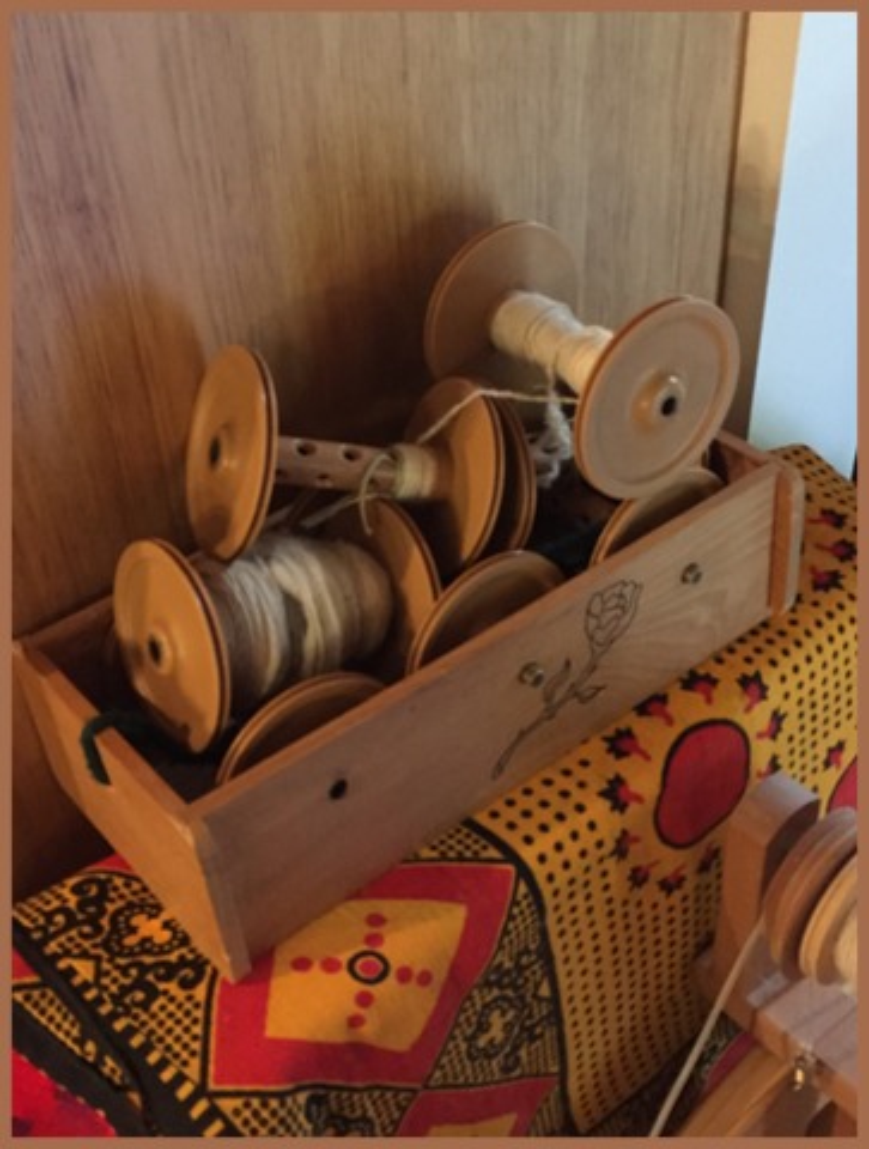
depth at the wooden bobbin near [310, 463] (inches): 37.2
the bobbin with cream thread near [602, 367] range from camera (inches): 35.3
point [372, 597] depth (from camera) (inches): 37.8
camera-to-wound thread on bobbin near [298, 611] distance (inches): 37.0
